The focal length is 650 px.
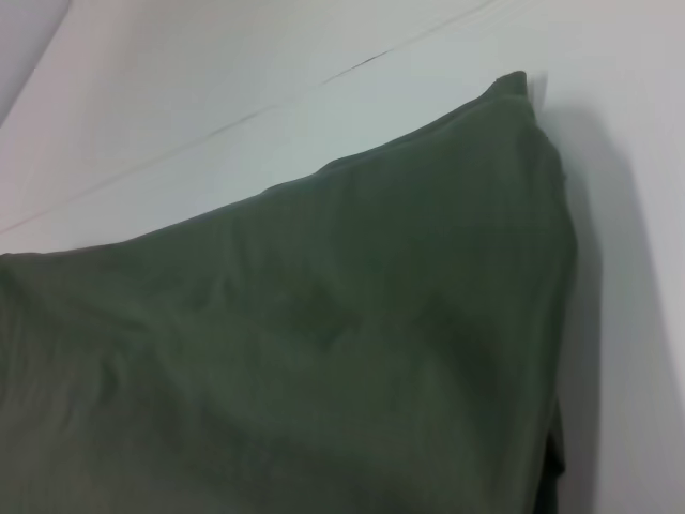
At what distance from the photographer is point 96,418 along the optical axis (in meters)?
0.39

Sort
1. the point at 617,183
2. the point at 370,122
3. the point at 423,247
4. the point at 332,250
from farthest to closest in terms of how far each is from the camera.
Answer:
the point at 370,122
the point at 332,250
the point at 423,247
the point at 617,183

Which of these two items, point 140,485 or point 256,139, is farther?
point 256,139

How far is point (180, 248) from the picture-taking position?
44.2 centimetres

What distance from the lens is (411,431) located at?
0.823 feet

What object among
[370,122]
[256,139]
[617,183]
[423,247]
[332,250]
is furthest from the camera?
[256,139]

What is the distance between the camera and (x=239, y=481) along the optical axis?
292 millimetres

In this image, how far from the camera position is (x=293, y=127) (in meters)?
0.45

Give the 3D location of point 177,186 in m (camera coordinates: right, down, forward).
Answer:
(-0.133, -0.057, 0.505)

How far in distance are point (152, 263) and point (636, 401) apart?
0.34 m

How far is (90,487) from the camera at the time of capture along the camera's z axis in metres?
0.35

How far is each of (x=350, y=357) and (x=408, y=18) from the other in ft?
0.82

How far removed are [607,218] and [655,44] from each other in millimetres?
92

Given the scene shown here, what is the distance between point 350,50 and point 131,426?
284 millimetres

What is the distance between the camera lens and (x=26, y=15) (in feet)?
3.49

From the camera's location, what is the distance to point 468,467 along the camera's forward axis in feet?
0.75

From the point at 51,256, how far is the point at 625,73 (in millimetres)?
479

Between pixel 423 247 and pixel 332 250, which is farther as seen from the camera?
pixel 332 250

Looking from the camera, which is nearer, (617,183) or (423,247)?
(617,183)

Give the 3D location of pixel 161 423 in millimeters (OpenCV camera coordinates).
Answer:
(-100, 87, 348)

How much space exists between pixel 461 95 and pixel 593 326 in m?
0.17

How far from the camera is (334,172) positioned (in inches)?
15.00

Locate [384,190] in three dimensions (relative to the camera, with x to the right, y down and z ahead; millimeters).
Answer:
(19, -37, 337)
